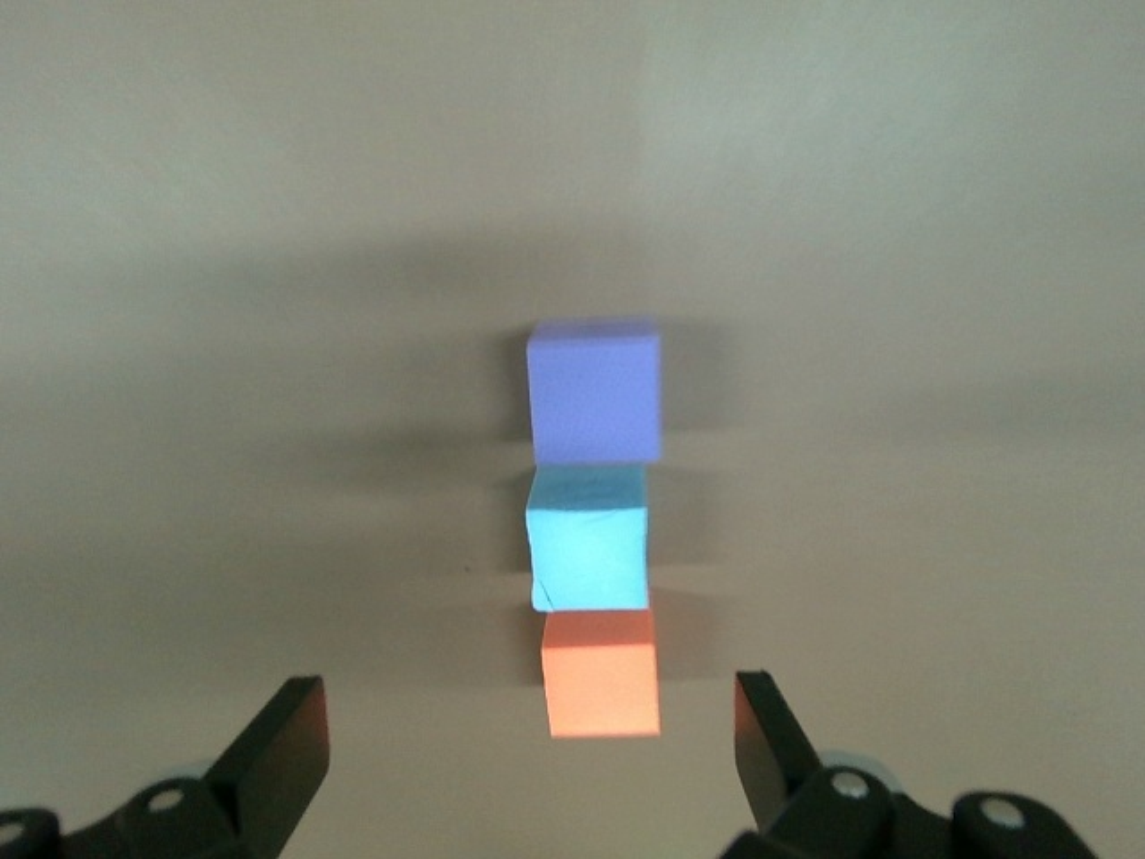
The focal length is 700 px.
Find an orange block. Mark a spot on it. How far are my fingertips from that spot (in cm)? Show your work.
Where the fingertips would meet: at (531, 684), depth ~ 16.4 cm
Orange block: at (603, 671), depth ~ 37.8 cm
Forward = object depth - fingertip depth = 37.8 - 16.4 = 21.4 cm
Right of the fingertips ~ 2.5 cm
Down from the fingertips ~ 7.1 cm
Total distance = sqrt(forward**2 + right**2 + down**2) = sqrt(21.4**2 + 2.5**2 + 7.1**2) = 22.7 cm
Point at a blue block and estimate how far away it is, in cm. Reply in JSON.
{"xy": [589, 534], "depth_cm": 34.9}
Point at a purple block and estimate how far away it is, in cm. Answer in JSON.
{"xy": [594, 392], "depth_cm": 32.1}
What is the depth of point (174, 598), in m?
0.442
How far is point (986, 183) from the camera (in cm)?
33.4
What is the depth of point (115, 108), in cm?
34.2
